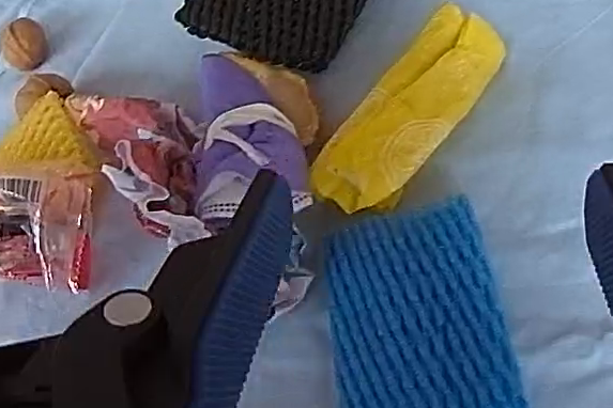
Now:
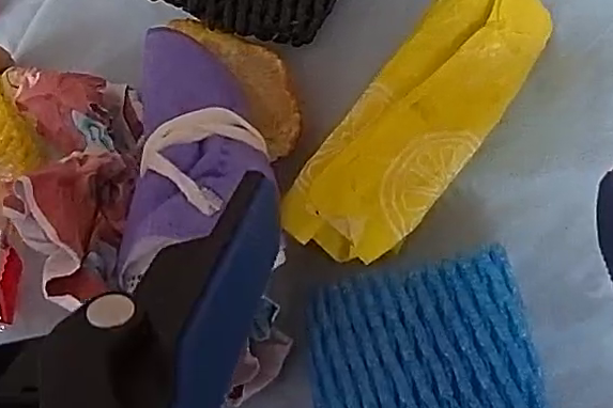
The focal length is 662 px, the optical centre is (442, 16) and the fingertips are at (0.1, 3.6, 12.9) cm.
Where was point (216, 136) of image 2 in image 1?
[262, 121]
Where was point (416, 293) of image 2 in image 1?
[405, 229]
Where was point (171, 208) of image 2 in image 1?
[235, 161]
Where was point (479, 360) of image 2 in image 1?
[451, 272]
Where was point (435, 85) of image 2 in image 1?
[418, 88]
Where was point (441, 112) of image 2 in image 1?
[423, 107]
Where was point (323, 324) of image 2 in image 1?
[337, 254]
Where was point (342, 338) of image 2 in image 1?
[351, 261]
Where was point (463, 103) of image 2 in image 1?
[439, 101]
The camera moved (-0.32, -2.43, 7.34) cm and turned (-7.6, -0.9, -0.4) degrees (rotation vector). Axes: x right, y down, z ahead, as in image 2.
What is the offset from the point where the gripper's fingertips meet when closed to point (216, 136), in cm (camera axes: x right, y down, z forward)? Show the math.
Match in image 1: (262, 121)
Lens distortion: noticeable, but triangulation still works here
Without the rotation = (262, 121) rotated by (7.6, 0.9, 0.4) degrees = (275, 31)
Parallax in y = 31 - 136 = -105 px
Pixels from centre = 31 - 16 = 15 px
Depth = (focal length * move down - pixels from centre * move ahead) / parallax = (662 * (-2.43) - 15 * 7.34) / (-105) = (-1608.66 - 110.1) / (-105) = -1718.76 / (-105) = 16.4 cm
Right of the camera: about -5.9 cm
Down from the camera: about 3.1 cm
From the fingertips = (right, down, depth) - fingertips = (-5.9, 3.1, 16.4) - (0.1, 3.6, 12.9) = (-6.0, -0.5, 3.5) cm
Between the fingers? no
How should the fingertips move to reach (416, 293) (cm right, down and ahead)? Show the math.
Match in image 1: (405, 229)
Lens distortion: noticeable, but triangulation still works here
Without the rotation = (405, 229) rotated by (7.6, 0.9, 0.4) degrees = (415, 135)
Parallax in y = 135 - 293 = -158 px
Pixels from centre = 135 - 16 = 119 px
Depth = (focal length * move down - pixels from centre * move ahead) / parallax = (662 * (-2.43) - 119 * 7.34) / (-158) = (-1608.66 - 873.46) / (-158) = -2482.12 / (-158) = 15.7 cm
Right of the camera: about -0.7 cm
Down from the camera: about 7.0 cm
From the fingertips = (right, down, depth) - fingertips = (-0.7, 7.0, 15.7) - (0.1, 3.6, 12.9) = (-0.8, 3.4, 2.8) cm
Between the fingers? no
